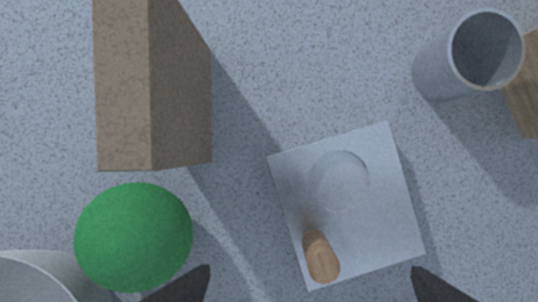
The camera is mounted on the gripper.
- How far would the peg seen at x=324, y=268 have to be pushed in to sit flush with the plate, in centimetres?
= 5.5
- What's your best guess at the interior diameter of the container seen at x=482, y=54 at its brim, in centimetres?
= 4.2
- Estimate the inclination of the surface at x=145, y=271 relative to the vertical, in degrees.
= 53
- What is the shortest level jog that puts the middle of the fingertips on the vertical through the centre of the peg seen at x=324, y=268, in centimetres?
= 2.7
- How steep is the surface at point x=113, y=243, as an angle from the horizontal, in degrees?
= 8
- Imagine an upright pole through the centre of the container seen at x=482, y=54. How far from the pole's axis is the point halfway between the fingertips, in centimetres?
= 14.5
